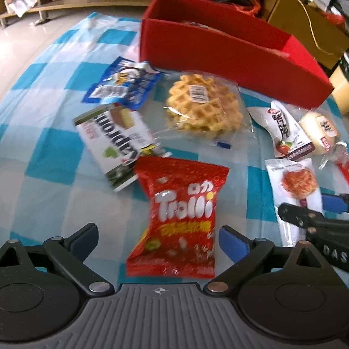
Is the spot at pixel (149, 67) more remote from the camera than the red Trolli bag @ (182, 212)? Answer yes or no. Yes.
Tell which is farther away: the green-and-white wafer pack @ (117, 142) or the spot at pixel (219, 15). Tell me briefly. The spot at pixel (219, 15) is deeper.
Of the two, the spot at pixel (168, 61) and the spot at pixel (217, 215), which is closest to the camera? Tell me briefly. Pretty sure it's the spot at pixel (217, 215).
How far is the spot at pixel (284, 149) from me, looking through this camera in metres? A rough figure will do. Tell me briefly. Maybe 0.21 metres.
